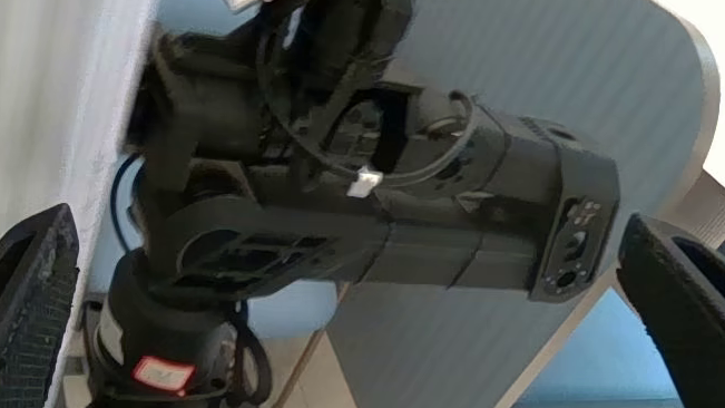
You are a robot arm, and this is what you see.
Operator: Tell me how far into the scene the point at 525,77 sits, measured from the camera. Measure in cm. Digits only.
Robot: 124.5
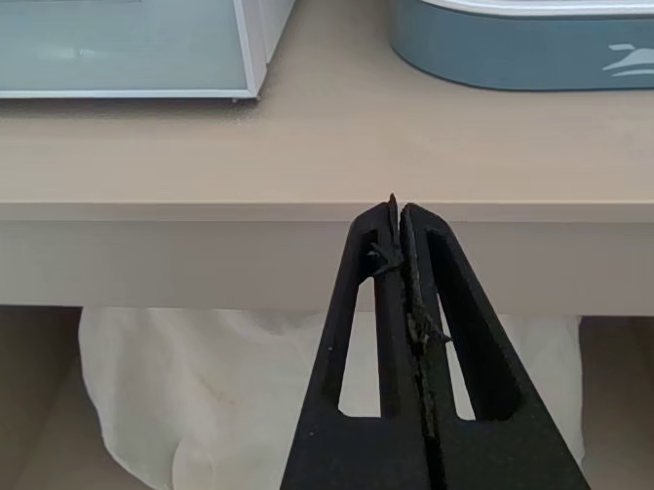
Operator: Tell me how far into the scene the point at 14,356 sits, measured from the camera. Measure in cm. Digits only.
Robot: 77.2
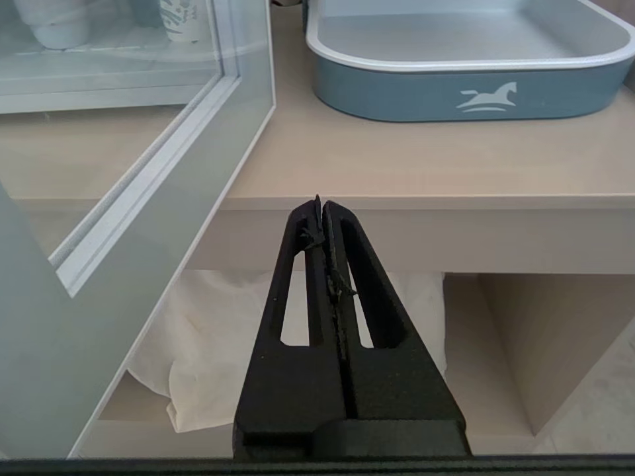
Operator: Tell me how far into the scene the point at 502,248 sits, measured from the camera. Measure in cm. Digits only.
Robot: 40.8
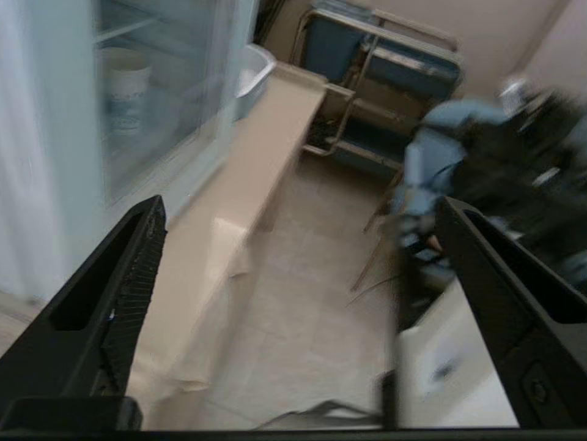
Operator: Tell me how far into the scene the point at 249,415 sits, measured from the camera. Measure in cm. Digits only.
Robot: 138.7
